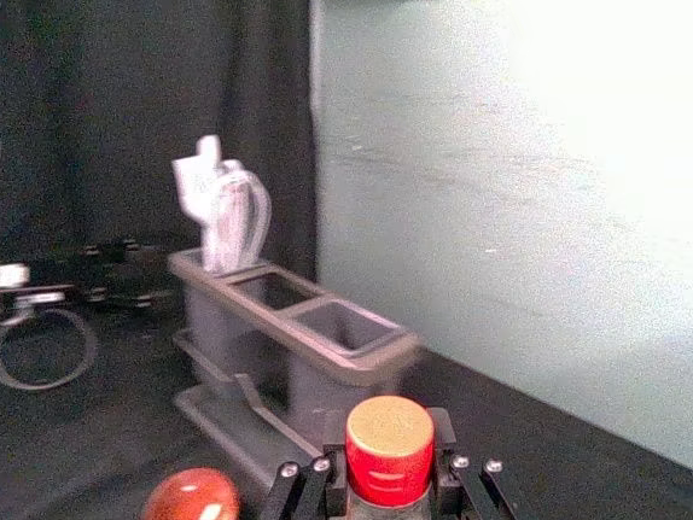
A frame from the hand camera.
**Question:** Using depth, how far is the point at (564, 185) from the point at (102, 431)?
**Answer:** 683 mm or so.

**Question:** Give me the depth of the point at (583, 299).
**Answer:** The depth is 746 mm.

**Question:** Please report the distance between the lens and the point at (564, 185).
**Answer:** Looks like 721 mm.

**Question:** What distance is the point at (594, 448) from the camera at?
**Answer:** It's roughly 445 mm from the lens.

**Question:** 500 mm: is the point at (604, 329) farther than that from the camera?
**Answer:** yes

